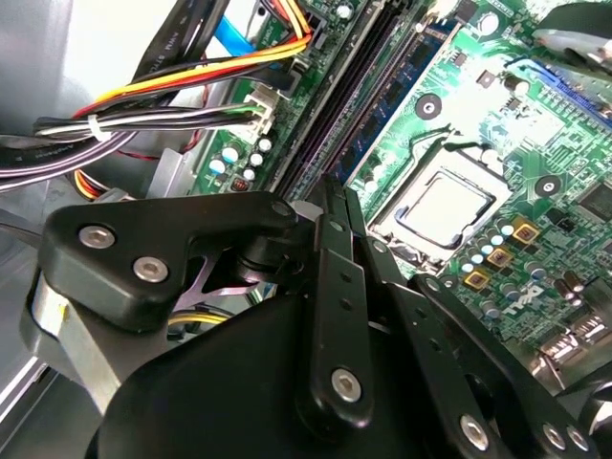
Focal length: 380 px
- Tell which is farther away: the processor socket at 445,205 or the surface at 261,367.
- The processor socket at 445,205
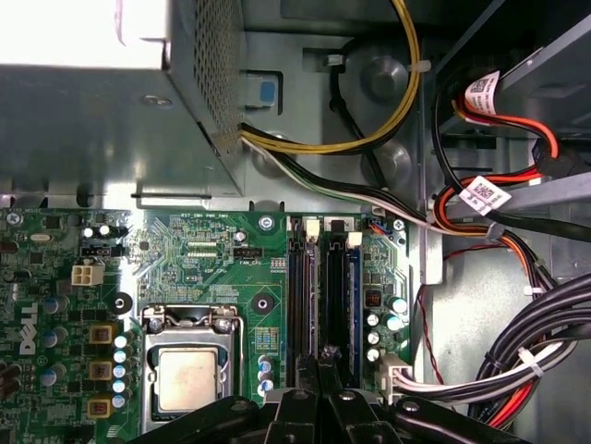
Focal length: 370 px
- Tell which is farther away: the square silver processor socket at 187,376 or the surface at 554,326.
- The square silver processor socket at 187,376
